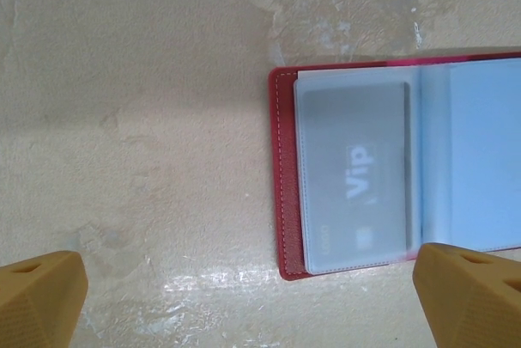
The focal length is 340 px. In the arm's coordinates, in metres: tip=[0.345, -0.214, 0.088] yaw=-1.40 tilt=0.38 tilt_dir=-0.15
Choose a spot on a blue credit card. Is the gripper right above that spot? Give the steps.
Blue credit card: pixel (352, 128)
Where the gripper would land: (227, 195)
Offset right in the image ~ 0.061 m
Offset up in the image ~ 0.032 m
Image right, in the arm's axes = (cos(yaw), sin(yaw)) = (cos(-1.40), sin(-1.40)) = (0.170, -0.985)
Image up, in the arm's axes = (-sin(yaw), cos(yaw)) = (0.985, 0.170)
Move = offset right * image right + offset up * image up = 0.061 * (0.170, -0.985) + 0.032 * (0.985, 0.170) = (0.042, -0.055) m
New position = tip + move = (0.345, -0.214) + (0.042, -0.055) = (0.387, -0.269) m
Distance to move = sqrt(0.042**2 + (-0.055)**2) = 0.069 m
Lined up (within 0.02 m)? 0.069 >= 0.02, so no
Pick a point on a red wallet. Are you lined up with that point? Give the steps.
Red wallet: pixel (283, 77)
Where the gripper would land: (227, 195)
Offset right in the image ~ 0.027 m
Offset up in the image ~ 0.056 m
Image right, in the arm's axes = (cos(yaw), sin(yaw)) = (cos(-1.40), sin(-1.40)) = (0.170, -0.985)
Image up, in the arm's axes = (-sin(yaw), cos(yaw)) = (0.985, 0.170)
Move = offset right * image right + offset up * image up = 0.027 * (0.170, -0.985) + 0.056 * (0.985, 0.170) = (0.060, -0.017) m
New position = tip + move = (0.345, -0.214) + (0.060, -0.017) = (0.405, -0.231) m
Distance to move = sqrt(0.060**2 + (-0.017)**2) = 0.062 m
Lined up (within 0.02 m)? 0.062 >= 0.02, so no
